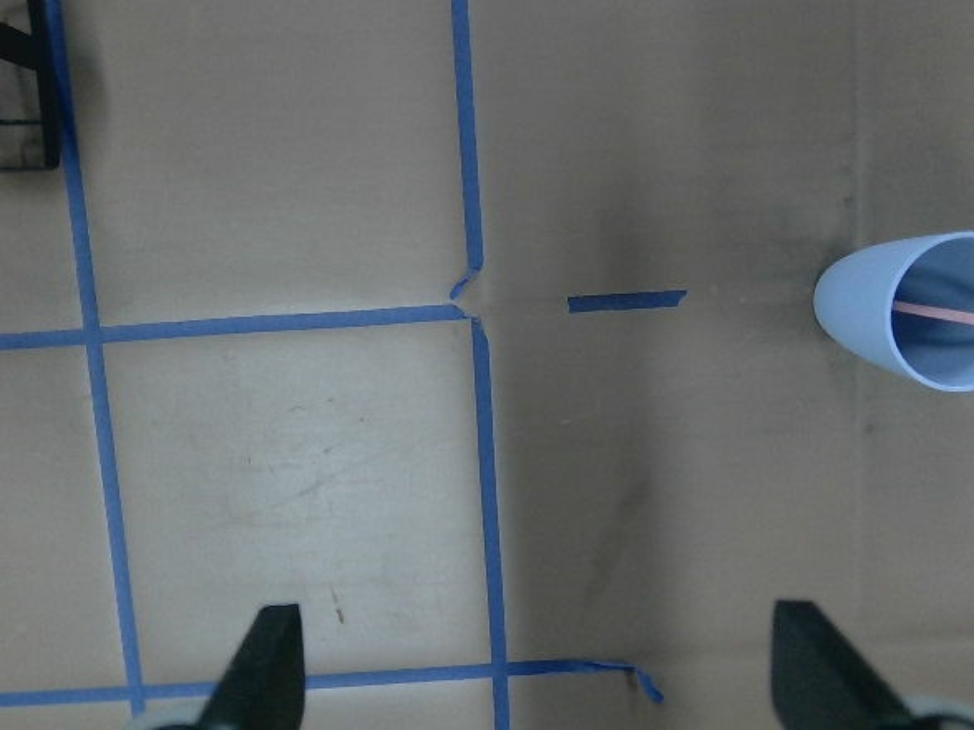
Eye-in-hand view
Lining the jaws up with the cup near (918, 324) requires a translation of 248mm to the right and 32mm up.
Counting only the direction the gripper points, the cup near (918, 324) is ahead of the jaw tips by 302mm.
